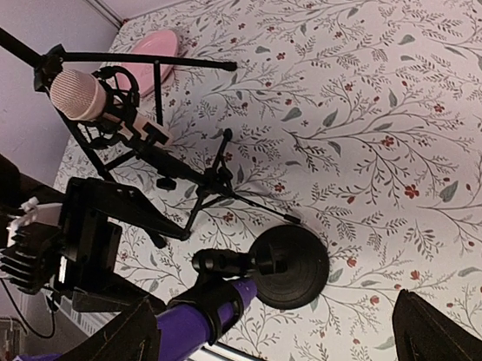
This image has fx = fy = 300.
Seen from the wrist camera, if a straight sideways move brings the gripper against the beige microphone, which side of the beige microphone, right or left, stays untouched?
left
If every pixel's y were replaced by height minus y, which side would the beige microphone land on, left or right?
left
